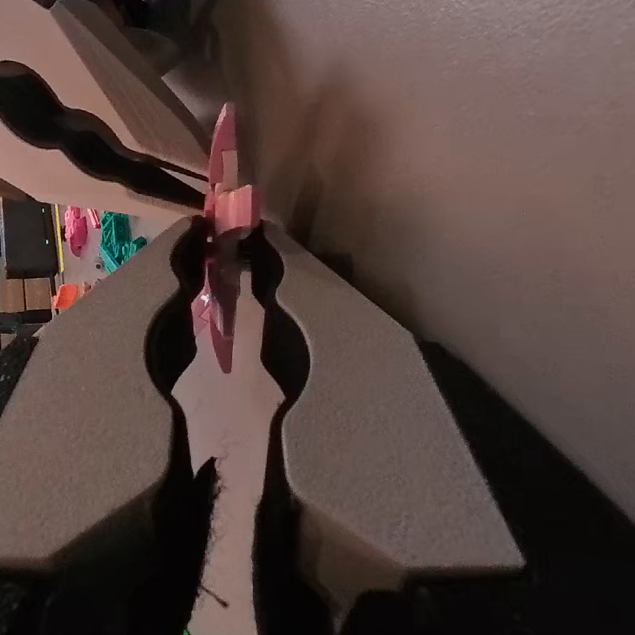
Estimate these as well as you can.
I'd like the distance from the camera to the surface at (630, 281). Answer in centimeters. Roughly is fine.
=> Maybe 8 centimeters.
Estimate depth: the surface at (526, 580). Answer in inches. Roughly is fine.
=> Close to 3 inches.
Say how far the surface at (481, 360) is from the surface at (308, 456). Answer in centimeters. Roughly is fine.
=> About 4 centimeters, straight-line.
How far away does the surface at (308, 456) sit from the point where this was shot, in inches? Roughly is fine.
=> About 3 inches.
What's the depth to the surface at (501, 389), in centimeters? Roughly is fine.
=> 10 centimeters or so.
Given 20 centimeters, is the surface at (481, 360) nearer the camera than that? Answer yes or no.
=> yes
